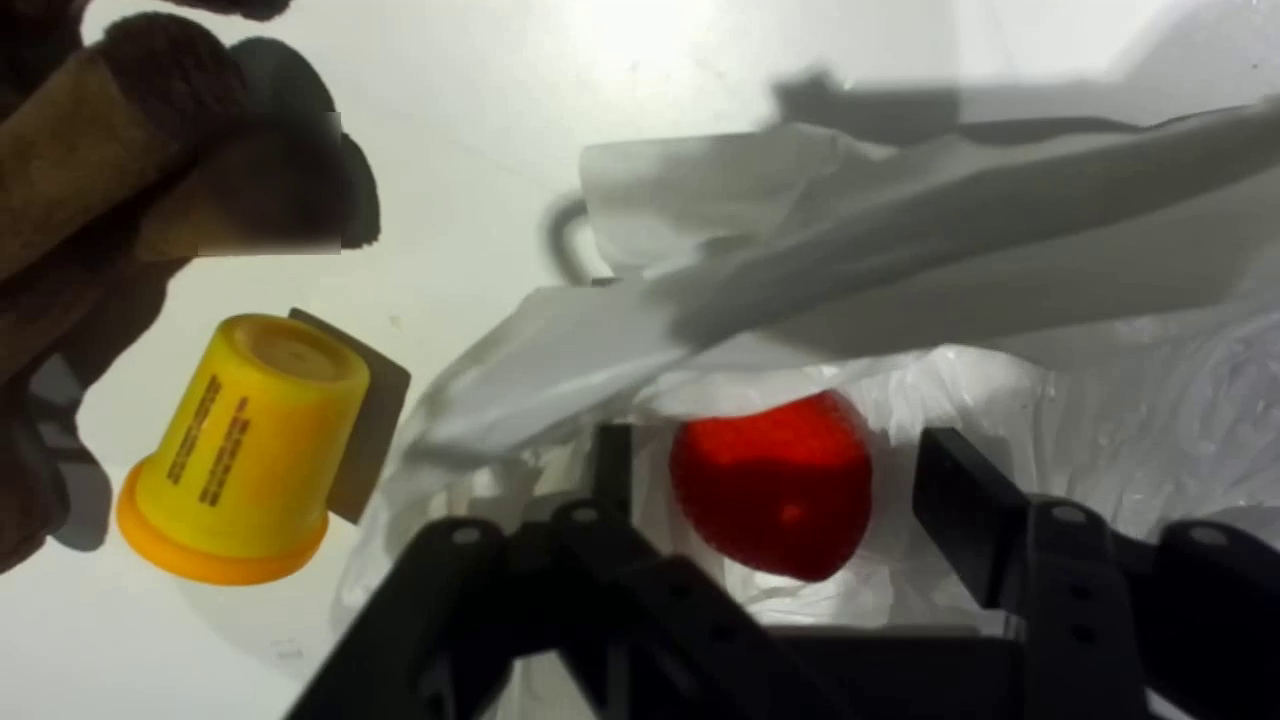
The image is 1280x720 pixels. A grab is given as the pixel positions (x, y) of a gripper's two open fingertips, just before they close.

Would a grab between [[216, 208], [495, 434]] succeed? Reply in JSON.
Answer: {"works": false, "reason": "slips"}

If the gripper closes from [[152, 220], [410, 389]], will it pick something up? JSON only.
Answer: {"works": false, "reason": "blocked"}

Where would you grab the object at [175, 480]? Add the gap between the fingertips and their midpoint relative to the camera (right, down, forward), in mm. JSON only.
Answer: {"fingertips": [[167, 386], [366, 497]], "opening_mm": 61, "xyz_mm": [-100, 21, 195]}

